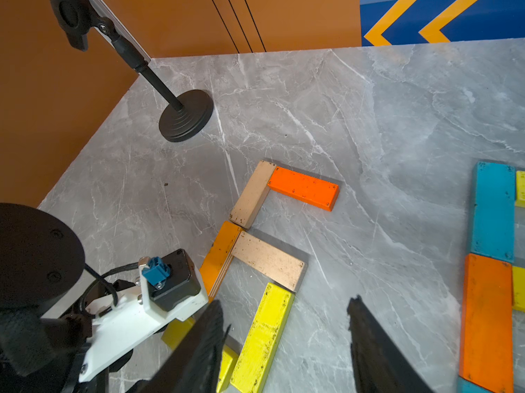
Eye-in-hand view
### Along the approach direction, how far must the gripper still advance to reach the pale wood block at (252, 194) (centimetres)?
About 20.6 cm along the axis.

### Where does the long yellow block at (266, 337) sit relative to the end effector, in its frame, along all three axes (centimetres)?
Roughly 2.0 cm to the left, 14.1 cm down and 7.7 cm forward.

### How much further along its pointing direction must the tool tip go to reach the level of the red-orange block at (303, 189) (centimetres)?
Around 19.2 cm to go.

### How far is it, along the gripper's heading, from the fingertips to the amber block at (218, 257) (centimetres)?
15.1 cm ahead.

### Side of the amber block at (218, 257) with respect to the end effector: left or right?
The amber block at (218, 257)? left.

### How far is the pale wood block at (252, 194) laterally from where the fingertips are (centimetres)?
4.7 cm to the left, roughly.

